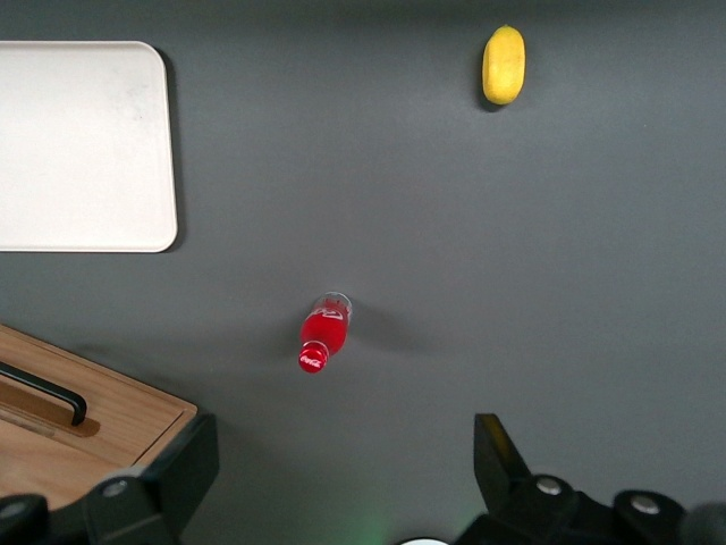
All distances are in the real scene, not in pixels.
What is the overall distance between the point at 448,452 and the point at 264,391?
29.3 cm

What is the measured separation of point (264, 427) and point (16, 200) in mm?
474

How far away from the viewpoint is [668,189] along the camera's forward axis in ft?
1.900

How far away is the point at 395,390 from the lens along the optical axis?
64.4cm

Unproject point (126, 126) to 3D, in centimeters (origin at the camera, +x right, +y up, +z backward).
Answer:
(-32.1, 19.5, -57.5)

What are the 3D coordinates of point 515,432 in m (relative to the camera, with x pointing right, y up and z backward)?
(0.222, -0.239, -0.655)

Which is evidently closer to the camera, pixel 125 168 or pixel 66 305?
pixel 125 168

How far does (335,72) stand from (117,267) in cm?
40.6

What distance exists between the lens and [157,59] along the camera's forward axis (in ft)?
1.828

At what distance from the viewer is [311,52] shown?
21.71 inches

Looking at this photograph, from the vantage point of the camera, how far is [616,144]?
1.865ft

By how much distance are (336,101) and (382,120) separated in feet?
0.213

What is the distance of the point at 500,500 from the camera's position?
0.352ft

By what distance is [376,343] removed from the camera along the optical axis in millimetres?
629

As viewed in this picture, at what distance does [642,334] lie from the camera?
2.037 feet

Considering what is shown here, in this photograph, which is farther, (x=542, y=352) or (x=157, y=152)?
(x=542, y=352)

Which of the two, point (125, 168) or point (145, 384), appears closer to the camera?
point (125, 168)

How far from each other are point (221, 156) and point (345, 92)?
0.602ft

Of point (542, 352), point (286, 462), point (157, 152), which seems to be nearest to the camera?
point (157, 152)

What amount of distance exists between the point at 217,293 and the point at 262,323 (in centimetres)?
7.7

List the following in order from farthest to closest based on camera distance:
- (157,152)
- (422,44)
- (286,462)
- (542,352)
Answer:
(286,462) → (542,352) → (157,152) → (422,44)

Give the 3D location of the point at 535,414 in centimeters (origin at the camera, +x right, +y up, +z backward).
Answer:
(25.0, -21.1, -64.8)

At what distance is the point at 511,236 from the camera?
1.951ft
